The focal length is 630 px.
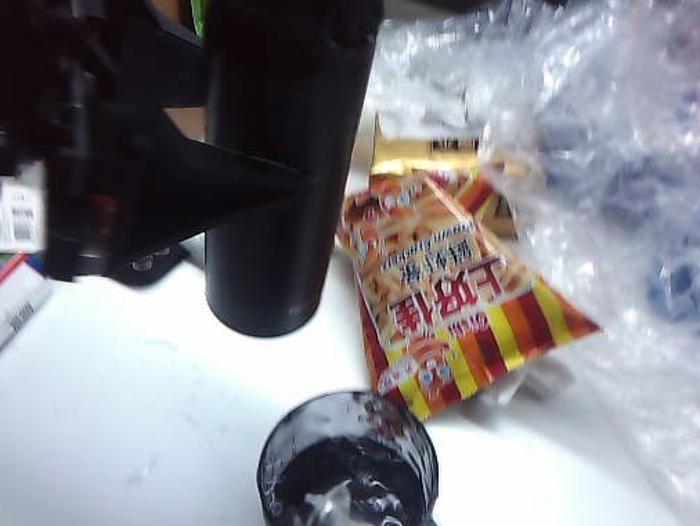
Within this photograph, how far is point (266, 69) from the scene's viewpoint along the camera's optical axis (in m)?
0.23

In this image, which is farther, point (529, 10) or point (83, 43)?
point (529, 10)

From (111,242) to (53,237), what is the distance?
0.02 m

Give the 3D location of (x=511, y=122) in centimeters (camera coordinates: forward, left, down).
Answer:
(40.0, -10.3, -8.9)

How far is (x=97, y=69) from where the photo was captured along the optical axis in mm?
212

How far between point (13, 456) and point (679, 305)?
39.1cm

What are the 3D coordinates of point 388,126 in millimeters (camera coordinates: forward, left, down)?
(525, -32, -114)

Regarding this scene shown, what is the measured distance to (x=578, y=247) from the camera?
38.3cm

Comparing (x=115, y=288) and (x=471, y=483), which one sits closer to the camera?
(x=471, y=483)

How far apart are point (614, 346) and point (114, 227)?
344 mm

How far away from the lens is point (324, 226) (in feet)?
0.92

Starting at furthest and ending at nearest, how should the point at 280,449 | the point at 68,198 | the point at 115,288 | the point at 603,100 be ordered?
the point at 115,288 > the point at 603,100 > the point at 280,449 > the point at 68,198

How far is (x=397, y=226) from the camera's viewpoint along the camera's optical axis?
417mm

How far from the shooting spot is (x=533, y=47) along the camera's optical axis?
1.364 ft

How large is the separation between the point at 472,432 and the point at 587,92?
0.22m

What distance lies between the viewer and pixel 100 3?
0.25 m

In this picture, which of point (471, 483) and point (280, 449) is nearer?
point (280, 449)

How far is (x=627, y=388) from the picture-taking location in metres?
0.41

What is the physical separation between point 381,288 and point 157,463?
0.561ft

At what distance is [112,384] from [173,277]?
0.10 m

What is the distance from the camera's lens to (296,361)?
16.72 inches

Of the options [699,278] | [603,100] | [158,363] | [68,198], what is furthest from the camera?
[158,363]

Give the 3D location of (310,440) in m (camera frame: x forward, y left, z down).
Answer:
(0.310, 0.019, 0.088)
